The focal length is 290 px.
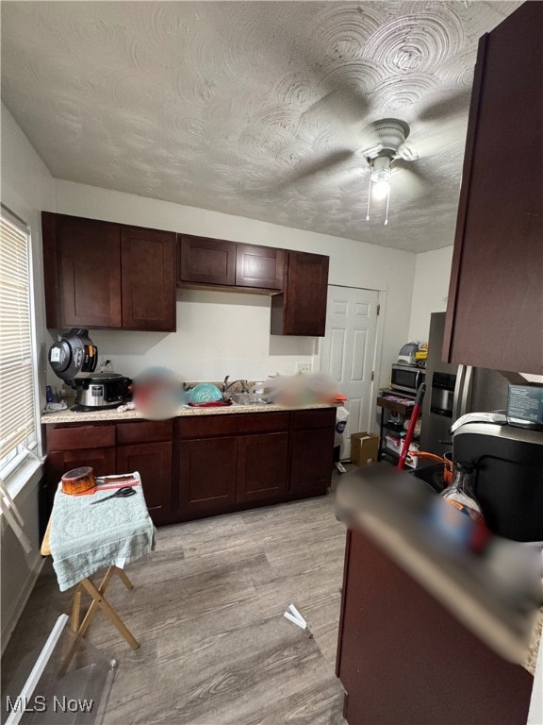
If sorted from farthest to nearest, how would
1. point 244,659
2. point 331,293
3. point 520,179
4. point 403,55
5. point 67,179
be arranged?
1. point 331,293
2. point 67,179
3. point 244,659
4. point 403,55
5. point 520,179

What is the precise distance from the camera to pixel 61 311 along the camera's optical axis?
6.32 ft

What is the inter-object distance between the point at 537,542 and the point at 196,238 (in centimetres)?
243

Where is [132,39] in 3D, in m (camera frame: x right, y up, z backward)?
(-0.49, 1.14, -1.01)

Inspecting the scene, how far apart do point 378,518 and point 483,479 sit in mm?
431

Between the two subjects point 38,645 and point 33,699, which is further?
point 38,645

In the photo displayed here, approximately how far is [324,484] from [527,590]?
2.32 m

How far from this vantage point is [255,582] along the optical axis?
1695 mm

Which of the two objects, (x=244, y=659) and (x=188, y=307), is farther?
(x=188, y=307)

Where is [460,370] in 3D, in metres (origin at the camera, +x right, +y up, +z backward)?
(1.41, -0.06, -2.13)

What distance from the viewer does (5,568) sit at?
133 centimetres

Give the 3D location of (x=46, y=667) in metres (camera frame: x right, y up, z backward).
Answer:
(-0.94, -1.27, -1.19)

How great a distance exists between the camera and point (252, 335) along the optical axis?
282 cm

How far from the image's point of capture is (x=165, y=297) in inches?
86.2

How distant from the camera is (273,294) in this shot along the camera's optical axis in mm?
2682

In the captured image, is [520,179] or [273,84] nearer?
[520,179]

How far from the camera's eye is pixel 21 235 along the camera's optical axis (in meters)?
1.56

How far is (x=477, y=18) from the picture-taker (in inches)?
35.4

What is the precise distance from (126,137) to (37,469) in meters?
1.91

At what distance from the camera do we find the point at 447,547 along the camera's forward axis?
47 cm

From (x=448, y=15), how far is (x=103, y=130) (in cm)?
156

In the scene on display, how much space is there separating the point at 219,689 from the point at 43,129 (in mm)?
2778

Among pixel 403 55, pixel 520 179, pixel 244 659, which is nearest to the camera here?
pixel 520 179
